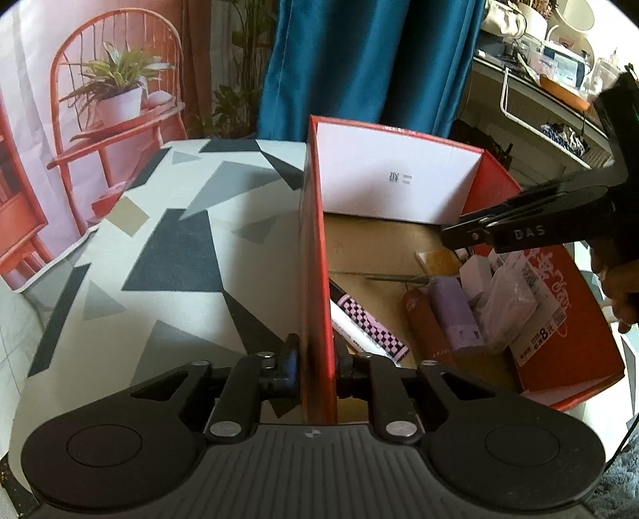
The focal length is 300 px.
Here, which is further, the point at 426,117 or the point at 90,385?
the point at 426,117

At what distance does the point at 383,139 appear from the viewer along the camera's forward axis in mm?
283

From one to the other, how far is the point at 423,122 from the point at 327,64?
8.31 inches

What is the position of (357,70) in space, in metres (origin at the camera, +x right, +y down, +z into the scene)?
(0.076, -0.340, 0.434)

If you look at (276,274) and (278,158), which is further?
(278,158)

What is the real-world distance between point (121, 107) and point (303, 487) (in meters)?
0.86

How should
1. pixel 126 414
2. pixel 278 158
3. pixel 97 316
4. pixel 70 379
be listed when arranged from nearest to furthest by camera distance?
pixel 126 414
pixel 70 379
pixel 97 316
pixel 278 158

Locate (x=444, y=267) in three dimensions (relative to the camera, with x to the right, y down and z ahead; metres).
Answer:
(0.145, -0.001, 0.312)

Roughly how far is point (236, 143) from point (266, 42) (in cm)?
60.3

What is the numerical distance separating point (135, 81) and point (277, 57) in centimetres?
42.1

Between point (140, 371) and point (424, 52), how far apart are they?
2.062 ft

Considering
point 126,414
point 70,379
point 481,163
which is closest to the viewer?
point 126,414

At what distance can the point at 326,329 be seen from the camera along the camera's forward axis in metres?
0.11

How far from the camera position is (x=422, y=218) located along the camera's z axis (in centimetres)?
35.0

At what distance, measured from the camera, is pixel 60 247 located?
0.63 metres

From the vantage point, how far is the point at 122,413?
5.7 cm

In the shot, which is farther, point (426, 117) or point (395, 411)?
point (426, 117)

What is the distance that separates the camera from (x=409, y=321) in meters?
0.26

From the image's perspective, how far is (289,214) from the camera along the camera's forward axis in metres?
0.35

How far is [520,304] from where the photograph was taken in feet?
0.64

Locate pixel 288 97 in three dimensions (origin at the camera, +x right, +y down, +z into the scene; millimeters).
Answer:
(-45, -319, 497)

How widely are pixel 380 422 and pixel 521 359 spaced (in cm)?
23.6

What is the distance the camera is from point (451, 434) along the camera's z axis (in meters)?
0.05
